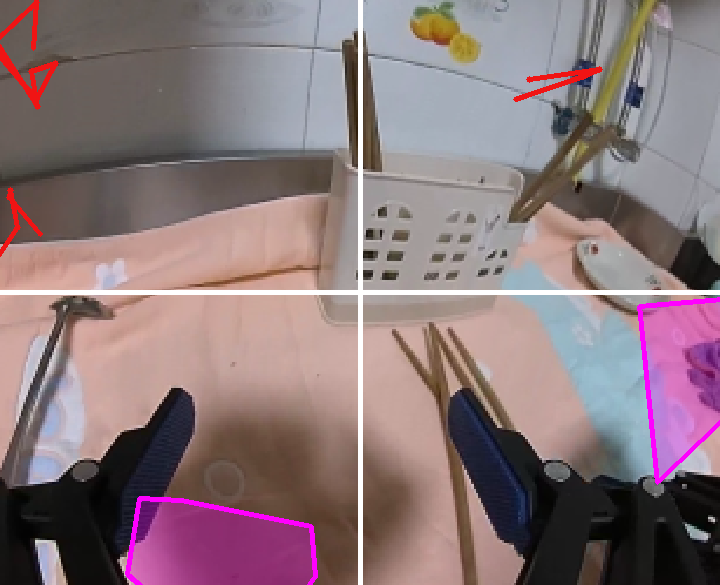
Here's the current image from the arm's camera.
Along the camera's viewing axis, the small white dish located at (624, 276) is 52 cm out.
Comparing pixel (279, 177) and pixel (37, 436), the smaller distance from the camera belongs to pixel (37, 436).
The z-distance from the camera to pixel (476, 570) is 18 cm.
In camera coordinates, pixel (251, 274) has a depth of 36 cm.
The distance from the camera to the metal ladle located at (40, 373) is 19 cm.
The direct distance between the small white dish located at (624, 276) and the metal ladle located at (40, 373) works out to 75 cm.
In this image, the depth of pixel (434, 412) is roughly 27 cm.
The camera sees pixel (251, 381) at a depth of 26 cm.
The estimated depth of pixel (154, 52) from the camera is 25 cm.
